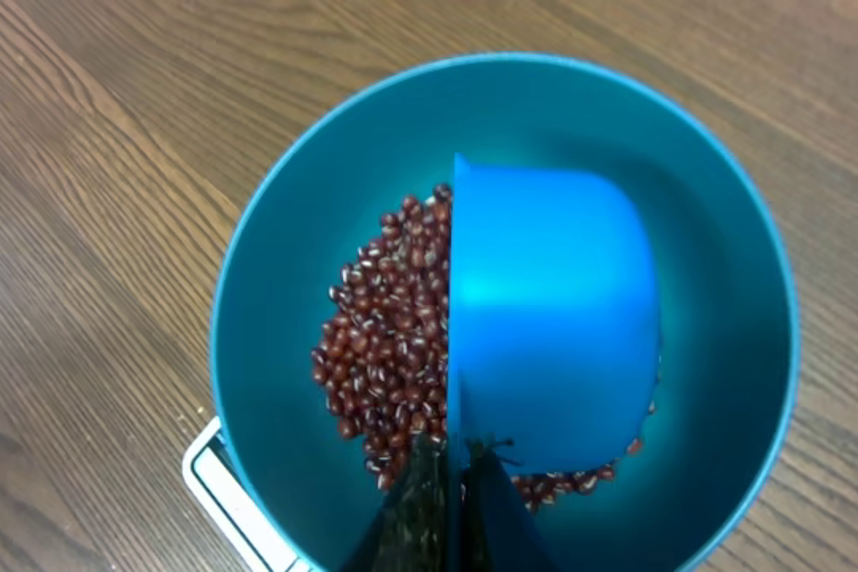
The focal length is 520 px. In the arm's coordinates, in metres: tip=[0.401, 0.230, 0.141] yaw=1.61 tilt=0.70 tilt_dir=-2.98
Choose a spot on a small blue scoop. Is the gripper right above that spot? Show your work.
Small blue scoop: at (553, 286)
Going straight down, the gripper lands at: (499, 442)
Offset right in the picture ≈ 0.017 m
Offset up in the picture ≈ 0.035 m
Picture right, in the arm's axes = (cos(yaw), sin(yaw)) = (cos(1.61), sin(1.61)) = (-0.039, 0.999)
Picture up, in the arm's axes = (-sin(yaw), cos(yaw)) = (-0.999, -0.039)
Move = offset right · picture right + offset up · picture up = 0.017 · (-0.039, 0.999) + 0.035 · (-0.999, -0.039) = (-0.036, 0.016) m
Goal = tip + move = (0.401, 0.230) + (-0.036, 0.016) = (0.365, 0.246) m
Distance to move = √((-0.036)² + 0.016²) = 0.039 m
Lined up (within 0.02 m)? 0.039 ≥ 0.02, so no
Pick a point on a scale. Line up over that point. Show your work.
Scale: at (259, 545)
Going straight down, the gripper lands at: (499, 442)
Offset right in the picture ≈ -0.105 m
Offset up in the picture ≈ -0.044 m
Picture right, in the arm's axes = (cos(yaw), sin(yaw)) = (cos(1.61), sin(1.61)) = (-0.039, 0.999)
Picture up, in the arm's axes = (-sin(yaw), cos(yaw)) = (-0.999, -0.039)
Move = offset right · picture right + offset up · picture up = -0.105 · (-0.039, 0.999) + (-0.044) · (-0.999, -0.039) = (0.048, -0.103) m
Goal = tip + move = (0.401, 0.230) + (0.048, -0.103) = (0.449, 0.127) m
Distance to move = √(0.048² + (-0.103)²) = 0.114 m
Lined up to begin with (within 0.02 m)? 0.114 ≥ 0.02, so no
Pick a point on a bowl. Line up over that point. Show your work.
Bowl: at (528, 110)
Going straight down, the gripper lands at: (499, 442)
Offset right in the picture ≈ 0.016 m
Offset up in the picture ≈ 0.115 m
Picture right, in the arm's axes = (cos(yaw), sin(yaw)) = (cos(1.61), sin(1.61)) = (-0.039, 0.999)
Picture up, in the arm's axes = (-sin(yaw), cos(yaw)) = (-0.999, -0.039)
Move = offset right · picture right + offset up · picture up = 0.016 · (-0.039, 0.999) + 0.115 · (-0.999, -0.039) = (-0.116, 0.011) m
Goal = tip + move = (0.401, 0.230) + (-0.116, 0.011) = (0.285, 0.241) m
Distance to move = √((-0.116)² + 0.011²) = 0.117 m
Lined up to begin with (within 0.02 m)? 0.117 ≥ 0.02, so no
